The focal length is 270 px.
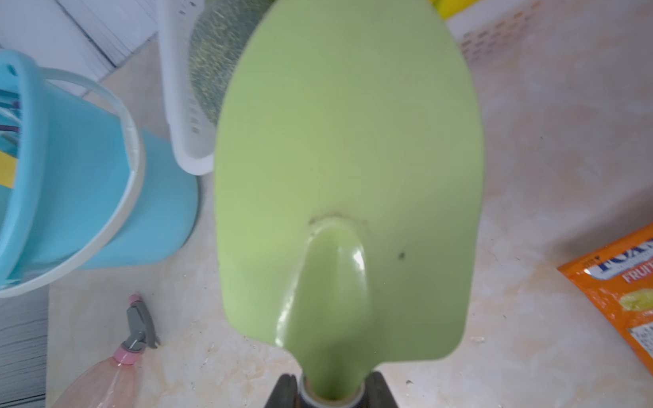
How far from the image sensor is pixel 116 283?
17.81 inches

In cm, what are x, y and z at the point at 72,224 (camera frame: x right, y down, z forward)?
(-23.1, 1.8, 24.4)

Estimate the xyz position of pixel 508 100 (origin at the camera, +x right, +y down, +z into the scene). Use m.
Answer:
(0.153, -0.080, 0.228)

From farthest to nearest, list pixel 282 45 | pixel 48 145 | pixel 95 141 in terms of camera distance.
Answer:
1. pixel 95 141
2. pixel 48 145
3. pixel 282 45

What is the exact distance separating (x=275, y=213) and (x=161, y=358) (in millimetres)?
439

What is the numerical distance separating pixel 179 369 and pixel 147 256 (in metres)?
0.15

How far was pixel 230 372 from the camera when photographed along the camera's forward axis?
0.32 m

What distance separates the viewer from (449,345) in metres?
0.09

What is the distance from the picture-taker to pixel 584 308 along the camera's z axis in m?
0.18

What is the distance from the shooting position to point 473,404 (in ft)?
0.67

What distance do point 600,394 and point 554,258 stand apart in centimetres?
9.0

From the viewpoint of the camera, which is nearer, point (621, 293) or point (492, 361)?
point (621, 293)

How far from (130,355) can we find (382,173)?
0.47 meters

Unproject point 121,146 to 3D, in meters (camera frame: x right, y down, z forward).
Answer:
(-0.205, -0.053, 0.275)

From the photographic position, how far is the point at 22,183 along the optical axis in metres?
0.21

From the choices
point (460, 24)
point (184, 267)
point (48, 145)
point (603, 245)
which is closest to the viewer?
point (460, 24)

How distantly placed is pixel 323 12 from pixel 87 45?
27.96 inches

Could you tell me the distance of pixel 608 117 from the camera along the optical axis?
0.20 metres

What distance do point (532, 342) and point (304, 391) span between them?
211 mm

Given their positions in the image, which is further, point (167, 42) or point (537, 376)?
point (167, 42)

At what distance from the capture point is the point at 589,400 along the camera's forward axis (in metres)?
0.18

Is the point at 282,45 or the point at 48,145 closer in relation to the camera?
the point at 282,45

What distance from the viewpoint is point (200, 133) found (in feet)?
0.86
